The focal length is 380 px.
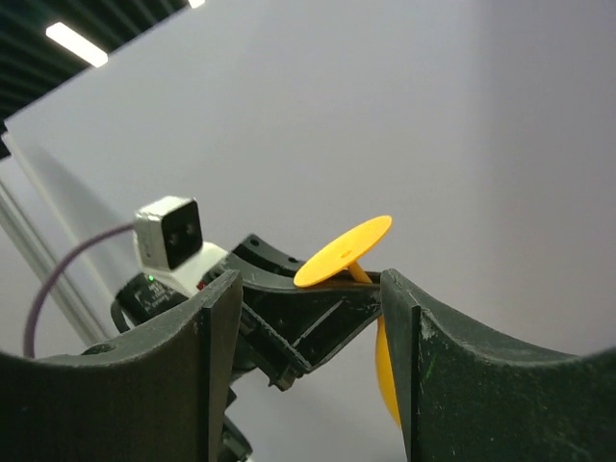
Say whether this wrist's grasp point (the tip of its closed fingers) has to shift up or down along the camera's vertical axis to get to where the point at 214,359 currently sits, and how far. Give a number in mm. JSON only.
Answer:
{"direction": "down", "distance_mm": 18}

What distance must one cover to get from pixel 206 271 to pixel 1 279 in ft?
2.491

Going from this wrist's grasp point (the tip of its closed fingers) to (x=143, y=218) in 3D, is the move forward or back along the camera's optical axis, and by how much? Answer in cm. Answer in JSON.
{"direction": "forward", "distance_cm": 9.4}

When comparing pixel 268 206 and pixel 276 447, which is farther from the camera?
pixel 276 447

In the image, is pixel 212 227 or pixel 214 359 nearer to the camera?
pixel 214 359

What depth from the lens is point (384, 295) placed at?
13.9cm

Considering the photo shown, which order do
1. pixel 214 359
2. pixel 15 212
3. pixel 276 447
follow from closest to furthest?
pixel 214 359 < pixel 15 212 < pixel 276 447

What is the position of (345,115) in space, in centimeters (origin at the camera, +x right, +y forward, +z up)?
(5.2, 64.3, 20.4)

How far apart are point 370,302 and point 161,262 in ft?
0.462

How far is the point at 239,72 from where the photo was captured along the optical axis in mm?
633

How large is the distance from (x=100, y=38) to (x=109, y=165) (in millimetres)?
2629

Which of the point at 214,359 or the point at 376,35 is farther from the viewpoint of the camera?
the point at 376,35

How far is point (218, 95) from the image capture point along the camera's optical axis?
2.107 feet

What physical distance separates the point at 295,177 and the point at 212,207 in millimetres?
160

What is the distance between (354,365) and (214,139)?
0.490 meters

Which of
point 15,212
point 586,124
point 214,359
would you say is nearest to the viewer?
point 214,359

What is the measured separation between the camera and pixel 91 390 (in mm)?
50

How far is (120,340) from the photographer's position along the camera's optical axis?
79 mm

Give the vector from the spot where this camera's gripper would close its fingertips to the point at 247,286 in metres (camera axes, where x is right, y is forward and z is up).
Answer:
(-0.042, 0.098, -0.017)

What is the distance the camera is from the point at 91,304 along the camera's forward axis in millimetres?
658

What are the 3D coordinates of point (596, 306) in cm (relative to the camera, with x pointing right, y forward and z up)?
(53.5, 70.8, -13.4)

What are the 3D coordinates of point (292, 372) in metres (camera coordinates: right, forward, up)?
(-0.015, 0.259, -0.093)

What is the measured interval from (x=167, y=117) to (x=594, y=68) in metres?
0.727

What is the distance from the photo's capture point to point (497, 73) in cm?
62.5

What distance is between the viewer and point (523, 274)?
27.42 inches

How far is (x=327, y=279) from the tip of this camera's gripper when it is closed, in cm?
10.5

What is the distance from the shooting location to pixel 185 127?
0.656m
